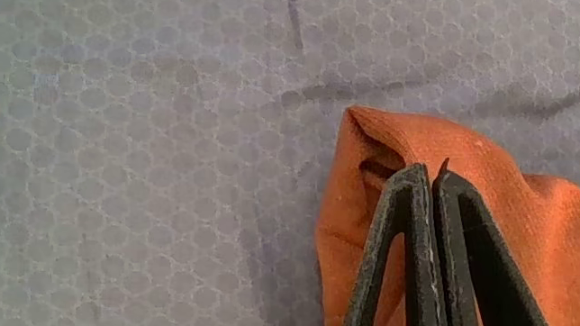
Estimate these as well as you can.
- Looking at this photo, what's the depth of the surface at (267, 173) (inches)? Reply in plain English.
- The camera sees the surface at (267, 173) at a depth of 7.9 in.
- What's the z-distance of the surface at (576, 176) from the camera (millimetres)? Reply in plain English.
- Relative to the camera, the surface at (576, 176) sits at a depth of 212 mm.
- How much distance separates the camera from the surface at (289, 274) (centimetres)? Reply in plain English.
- The range from the camera to the surface at (289, 274) is 19.5 cm.
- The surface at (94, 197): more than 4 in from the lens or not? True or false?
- true
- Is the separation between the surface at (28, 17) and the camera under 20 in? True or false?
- true
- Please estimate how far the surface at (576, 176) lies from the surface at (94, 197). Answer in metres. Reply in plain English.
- The real-world distance between the surface at (576, 176) and the surface at (94, 197) is approximately 0.171 m.
